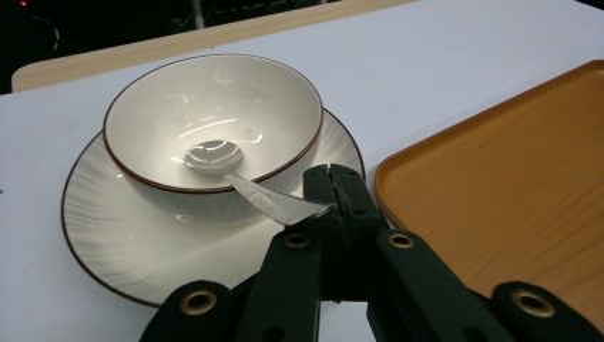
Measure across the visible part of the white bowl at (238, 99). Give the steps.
Actual size ~ 11.0 cm
Edge pixels: (112, 105), (311, 160)
Apparent size = sqrt((311 - 112)**2 + (160 - 105)**2) = 206 px
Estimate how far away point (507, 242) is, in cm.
19.7
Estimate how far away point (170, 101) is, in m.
0.191
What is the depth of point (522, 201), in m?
0.221
